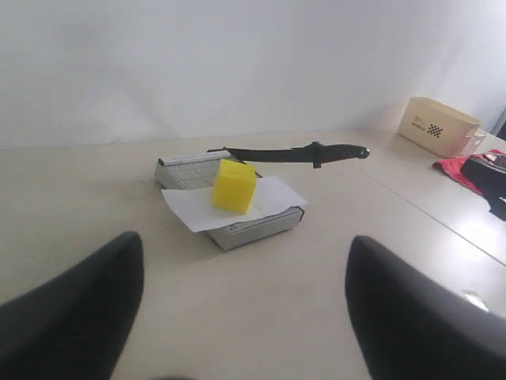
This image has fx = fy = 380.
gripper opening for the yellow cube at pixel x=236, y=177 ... 7 cm.
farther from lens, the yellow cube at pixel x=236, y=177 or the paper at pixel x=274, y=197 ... The paper.
